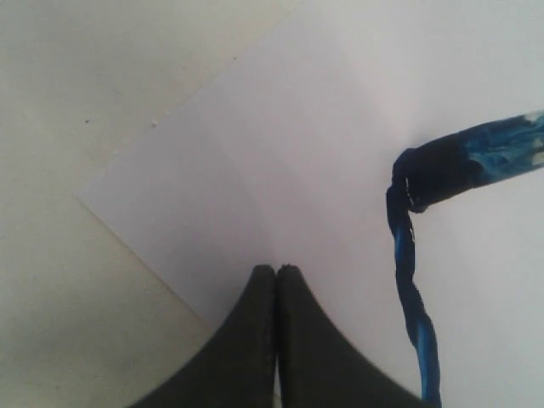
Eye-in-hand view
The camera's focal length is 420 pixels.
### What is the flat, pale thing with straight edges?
It looks like a sheet of white paper.

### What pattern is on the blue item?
Mottled light and dark blue patches

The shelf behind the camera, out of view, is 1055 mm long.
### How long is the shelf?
1055 mm

### how far is the surface at (x=498, y=352) from the paper at (x=256, y=153) in real life
Use centimeters. Format: JSON
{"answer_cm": 13.1}

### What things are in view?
White sheet, blue twisted cloth-like item, beige surface, dark gripper

